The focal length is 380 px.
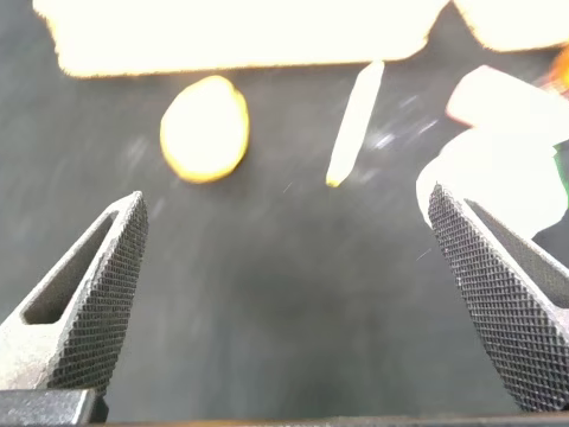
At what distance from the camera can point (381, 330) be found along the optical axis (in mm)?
296

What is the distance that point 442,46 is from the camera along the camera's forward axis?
1.552 ft

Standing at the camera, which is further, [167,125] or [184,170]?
[184,170]

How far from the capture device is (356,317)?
0.298 meters

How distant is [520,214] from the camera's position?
32.9 centimetres

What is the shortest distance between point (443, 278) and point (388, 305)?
0.057 m

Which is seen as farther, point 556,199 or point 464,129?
point 464,129

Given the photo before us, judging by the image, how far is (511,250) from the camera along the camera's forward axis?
0.321 feet

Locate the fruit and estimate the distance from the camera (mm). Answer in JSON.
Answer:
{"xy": [204, 128], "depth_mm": 304}

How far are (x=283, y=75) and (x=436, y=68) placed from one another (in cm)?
18.2

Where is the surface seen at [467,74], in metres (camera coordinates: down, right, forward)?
(-0.161, 0.211, 0.456)

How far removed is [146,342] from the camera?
26.4cm

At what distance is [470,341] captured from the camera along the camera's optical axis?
0.303m

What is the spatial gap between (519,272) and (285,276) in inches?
8.87

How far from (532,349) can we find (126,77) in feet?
1.321

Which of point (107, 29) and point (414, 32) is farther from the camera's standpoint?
point (414, 32)

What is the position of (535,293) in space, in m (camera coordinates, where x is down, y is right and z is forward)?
(0.016, 0.051, 0.082)

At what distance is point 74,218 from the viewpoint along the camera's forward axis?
29.8cm
